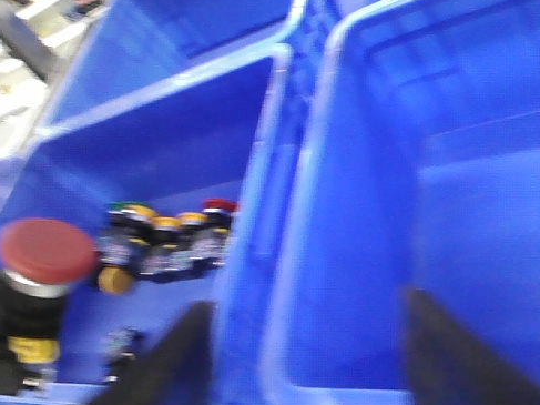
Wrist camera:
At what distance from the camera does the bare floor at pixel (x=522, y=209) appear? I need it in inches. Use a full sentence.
The bare floor at pixel (x=522, y=209) is at a depth of 16.7 in.

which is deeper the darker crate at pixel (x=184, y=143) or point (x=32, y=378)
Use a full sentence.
Between point (x=32, y=378) and the darker crate at pixel (x=184, y=143), the one that lies farther from the camera is the darker crate at pixel (x=184, y=143).

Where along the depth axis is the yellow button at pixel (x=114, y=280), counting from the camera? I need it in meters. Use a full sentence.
The z-distance from the camera to the yellow button at pixel (x=114, y=280) is 0.642 m.

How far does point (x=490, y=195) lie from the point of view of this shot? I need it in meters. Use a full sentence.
The camera is separated from point (x=490, y=195) by 0.449 m.

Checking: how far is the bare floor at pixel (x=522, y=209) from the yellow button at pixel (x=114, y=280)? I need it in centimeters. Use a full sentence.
From the bare floor at pixel (x=522, y=209) to the yellow button at pixel (x=114, y=280) it is 44.5 cm.

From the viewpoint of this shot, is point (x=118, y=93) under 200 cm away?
Yes

